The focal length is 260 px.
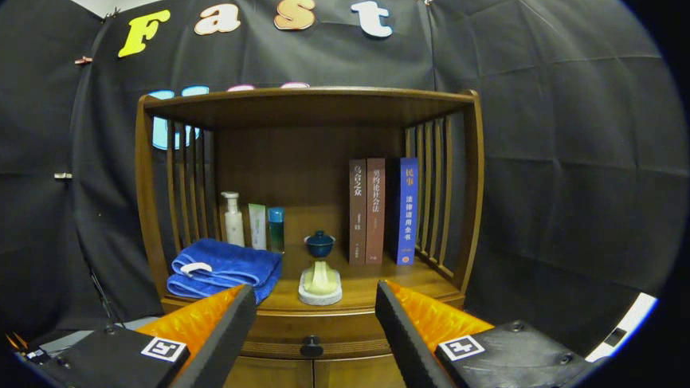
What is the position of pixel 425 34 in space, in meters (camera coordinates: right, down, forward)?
(0.439, -0.918, 1.052)

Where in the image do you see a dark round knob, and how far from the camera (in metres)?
(311, 346), 0.357 metres

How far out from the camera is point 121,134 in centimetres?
81.2

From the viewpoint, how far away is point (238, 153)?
652 mm

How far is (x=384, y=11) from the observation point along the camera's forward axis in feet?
3.299

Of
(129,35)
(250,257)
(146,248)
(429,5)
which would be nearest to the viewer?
(146,248)

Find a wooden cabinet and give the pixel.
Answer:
(311, 123)

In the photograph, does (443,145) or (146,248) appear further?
(443,145)

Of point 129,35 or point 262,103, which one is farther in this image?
point 129,35

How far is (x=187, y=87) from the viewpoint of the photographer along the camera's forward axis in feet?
2.865

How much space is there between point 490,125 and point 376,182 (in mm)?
642

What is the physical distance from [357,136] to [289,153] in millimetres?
189

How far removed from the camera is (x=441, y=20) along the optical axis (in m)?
0.987

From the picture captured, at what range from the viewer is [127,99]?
0.803 m

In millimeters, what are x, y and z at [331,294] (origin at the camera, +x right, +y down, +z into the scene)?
(-19, 188, 396)

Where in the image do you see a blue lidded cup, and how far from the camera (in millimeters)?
(319, 247), 592 millimeters

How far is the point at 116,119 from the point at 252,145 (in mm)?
829

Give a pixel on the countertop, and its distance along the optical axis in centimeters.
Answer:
[370,287], 45.9 centimeters

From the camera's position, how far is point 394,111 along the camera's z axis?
0.459m

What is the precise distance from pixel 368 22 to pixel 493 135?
32.42 inches

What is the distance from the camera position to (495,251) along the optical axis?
847mm

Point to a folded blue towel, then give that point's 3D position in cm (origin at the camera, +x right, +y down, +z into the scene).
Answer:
(223,268), at (-20.4, 15.1, 39.7)
